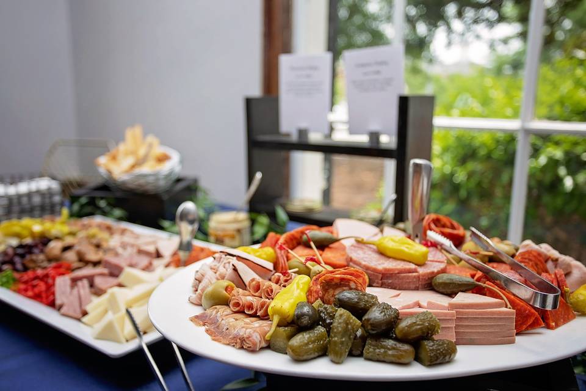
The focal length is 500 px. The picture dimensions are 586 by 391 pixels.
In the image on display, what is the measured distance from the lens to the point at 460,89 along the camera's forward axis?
249 centimetres

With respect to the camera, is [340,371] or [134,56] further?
[134,56]

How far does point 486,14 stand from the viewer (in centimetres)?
235

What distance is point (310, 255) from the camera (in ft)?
2.85

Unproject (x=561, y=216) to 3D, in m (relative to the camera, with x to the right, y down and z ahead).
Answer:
(1.23, 0.10, 2.27)

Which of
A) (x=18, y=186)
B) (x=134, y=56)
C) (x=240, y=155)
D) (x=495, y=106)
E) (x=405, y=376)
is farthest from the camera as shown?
(x=134, y=56)

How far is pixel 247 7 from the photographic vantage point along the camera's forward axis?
2.95 m

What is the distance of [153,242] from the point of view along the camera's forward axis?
5.07 feet

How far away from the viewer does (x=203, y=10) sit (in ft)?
10.5

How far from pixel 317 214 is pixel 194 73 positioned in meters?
1.96

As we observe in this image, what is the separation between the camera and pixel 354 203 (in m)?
2.98

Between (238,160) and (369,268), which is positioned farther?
(238,160)

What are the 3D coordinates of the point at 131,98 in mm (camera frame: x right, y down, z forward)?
(-1278, -770, 3932)

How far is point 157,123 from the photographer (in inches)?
148

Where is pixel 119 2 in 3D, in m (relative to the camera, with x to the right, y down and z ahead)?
(-1.33, -1.49, 3.83)

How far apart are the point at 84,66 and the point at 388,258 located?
4162 millimetres

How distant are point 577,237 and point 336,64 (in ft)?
4.99

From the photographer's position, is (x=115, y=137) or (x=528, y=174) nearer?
(x=528, y=174)

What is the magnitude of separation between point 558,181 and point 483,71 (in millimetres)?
626

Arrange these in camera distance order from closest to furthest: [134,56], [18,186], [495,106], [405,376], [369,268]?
[405,376] < [369,268] < [18,186] < [495,106] < [134,56]

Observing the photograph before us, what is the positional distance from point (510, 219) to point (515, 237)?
90 mm

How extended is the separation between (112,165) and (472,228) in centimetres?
157

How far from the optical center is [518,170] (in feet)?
7.39
